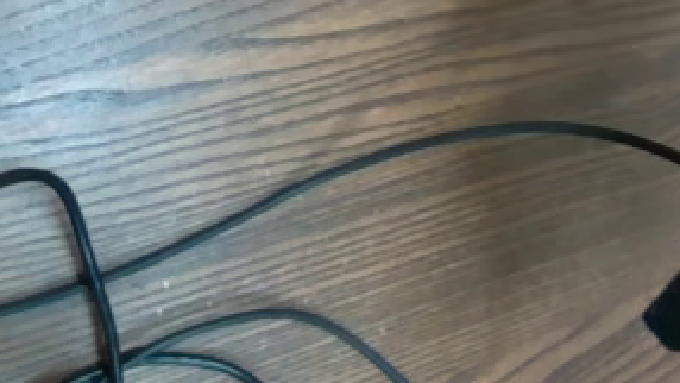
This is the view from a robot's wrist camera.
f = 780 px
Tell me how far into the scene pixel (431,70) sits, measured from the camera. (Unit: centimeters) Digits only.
34.5
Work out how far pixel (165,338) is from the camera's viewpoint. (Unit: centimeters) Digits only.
29.3
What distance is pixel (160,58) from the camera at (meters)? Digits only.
0.287
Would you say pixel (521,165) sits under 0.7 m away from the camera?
Yes.
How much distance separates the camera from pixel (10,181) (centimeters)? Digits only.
26.2
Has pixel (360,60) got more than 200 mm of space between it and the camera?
Yes.
